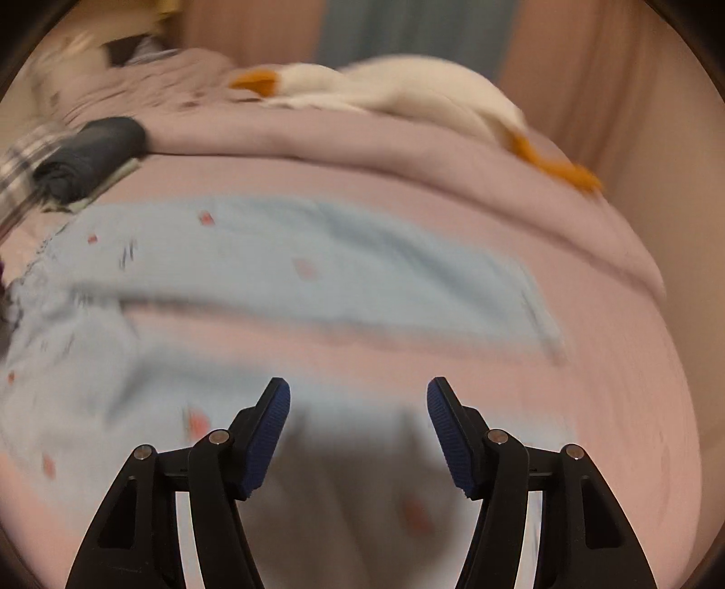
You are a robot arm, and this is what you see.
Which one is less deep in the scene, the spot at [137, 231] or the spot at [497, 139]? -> spot at [137, 231]
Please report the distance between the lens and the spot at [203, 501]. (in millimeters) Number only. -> 45
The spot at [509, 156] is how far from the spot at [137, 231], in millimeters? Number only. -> 562
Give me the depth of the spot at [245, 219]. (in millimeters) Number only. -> 260
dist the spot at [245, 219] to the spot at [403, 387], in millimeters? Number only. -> 222
